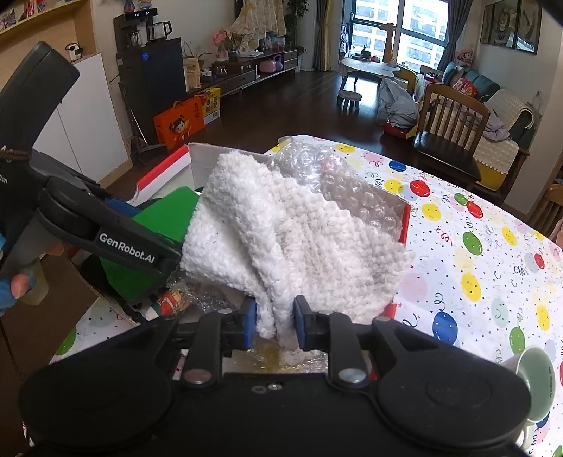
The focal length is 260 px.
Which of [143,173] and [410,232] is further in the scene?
[143,173]

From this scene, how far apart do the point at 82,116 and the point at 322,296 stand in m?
1.834

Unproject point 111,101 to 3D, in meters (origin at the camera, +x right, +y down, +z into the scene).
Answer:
(-1.111, -0.954, 1.345)

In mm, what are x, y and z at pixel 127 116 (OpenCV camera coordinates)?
(-1245, -1053, 1783)

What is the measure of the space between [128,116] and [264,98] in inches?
60.85

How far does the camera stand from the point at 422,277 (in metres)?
0.307

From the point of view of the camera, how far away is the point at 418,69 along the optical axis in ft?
10.514

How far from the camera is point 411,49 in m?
3.101

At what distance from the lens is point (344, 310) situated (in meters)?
0.154

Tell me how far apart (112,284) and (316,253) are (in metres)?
0.156

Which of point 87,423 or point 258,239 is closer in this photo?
point 87,423

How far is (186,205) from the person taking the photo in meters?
0.229

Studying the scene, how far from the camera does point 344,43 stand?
3617mm

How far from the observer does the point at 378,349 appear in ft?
0.252

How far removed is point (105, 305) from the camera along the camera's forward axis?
276mm

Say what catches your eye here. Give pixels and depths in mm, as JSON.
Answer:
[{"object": "limp fluffy cloth", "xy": [298, 238], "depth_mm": 166}]

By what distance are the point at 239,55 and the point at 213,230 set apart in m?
3.236

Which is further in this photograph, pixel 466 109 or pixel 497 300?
pixel 466 109
